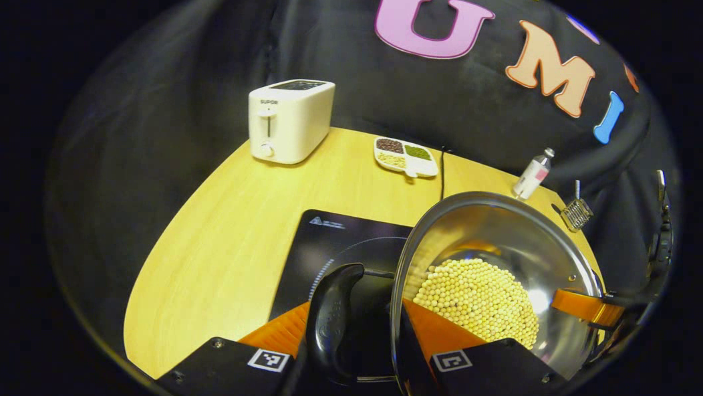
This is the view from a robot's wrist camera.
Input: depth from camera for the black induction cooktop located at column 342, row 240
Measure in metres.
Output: approximately 0.233 metres
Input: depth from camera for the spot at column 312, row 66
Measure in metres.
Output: approximately 0.515 metres
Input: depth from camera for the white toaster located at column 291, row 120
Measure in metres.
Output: approximately 0.331 metres
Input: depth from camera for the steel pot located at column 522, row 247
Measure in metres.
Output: approximately 0.187 metres
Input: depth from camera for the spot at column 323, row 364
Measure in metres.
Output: approximately 0.065 metres
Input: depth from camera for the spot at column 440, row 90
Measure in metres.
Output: approximately 0.488 metres
